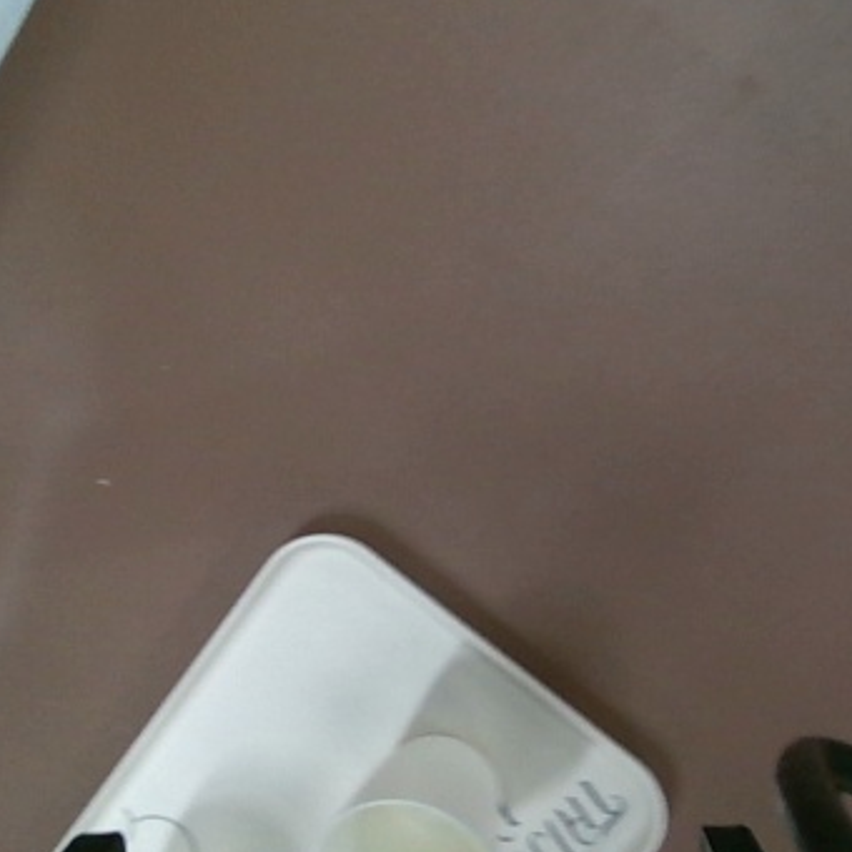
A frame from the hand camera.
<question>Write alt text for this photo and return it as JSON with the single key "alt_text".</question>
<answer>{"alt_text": "A white tray with rounded corners, holding a pale cup and marked with handwriting, on a plain brown surface."}</answer>
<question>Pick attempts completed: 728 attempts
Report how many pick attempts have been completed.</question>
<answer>728 pick attempts have been completed.</answer>
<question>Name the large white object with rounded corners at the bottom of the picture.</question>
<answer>A tray</answer>
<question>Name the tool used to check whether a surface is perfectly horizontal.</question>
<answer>A spirit level</answer>
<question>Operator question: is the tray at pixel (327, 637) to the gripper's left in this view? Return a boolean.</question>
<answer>true</answer>
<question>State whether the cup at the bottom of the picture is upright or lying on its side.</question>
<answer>Upright</answer>
